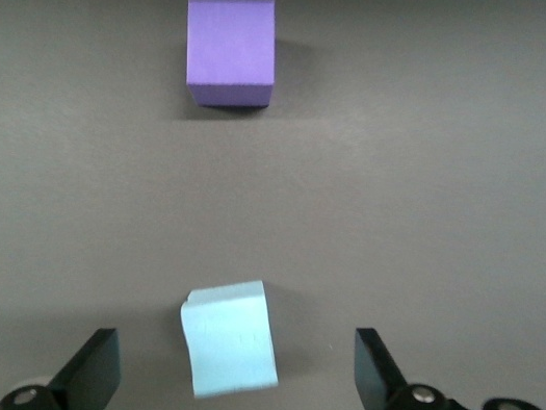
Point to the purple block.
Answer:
(230, 52)

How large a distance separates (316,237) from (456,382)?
17.1cm

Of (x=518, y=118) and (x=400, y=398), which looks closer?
(x=400, y=398)

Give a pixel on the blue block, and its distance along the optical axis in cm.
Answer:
(229, 338), 27.6 cm

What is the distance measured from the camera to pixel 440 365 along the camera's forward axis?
34.7 centimetres

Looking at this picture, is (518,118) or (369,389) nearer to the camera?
(369,389)

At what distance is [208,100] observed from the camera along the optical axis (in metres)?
0.32

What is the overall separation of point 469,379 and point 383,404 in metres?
0.28

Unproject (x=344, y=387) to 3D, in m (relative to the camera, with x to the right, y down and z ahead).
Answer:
(0.060, 0.153, 0.341)

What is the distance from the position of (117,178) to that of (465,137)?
11.71 inches

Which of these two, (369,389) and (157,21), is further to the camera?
(157,21)

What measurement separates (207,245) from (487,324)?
0.25 meters

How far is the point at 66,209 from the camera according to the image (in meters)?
0.33

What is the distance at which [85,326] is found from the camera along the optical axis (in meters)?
0.33

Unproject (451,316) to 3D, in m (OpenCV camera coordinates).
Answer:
(0.151, 0.095, 0.348)

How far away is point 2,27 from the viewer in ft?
1.06

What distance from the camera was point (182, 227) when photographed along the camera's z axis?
33.3 cm

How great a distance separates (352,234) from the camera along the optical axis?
342 mm

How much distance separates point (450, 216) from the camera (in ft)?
1.14
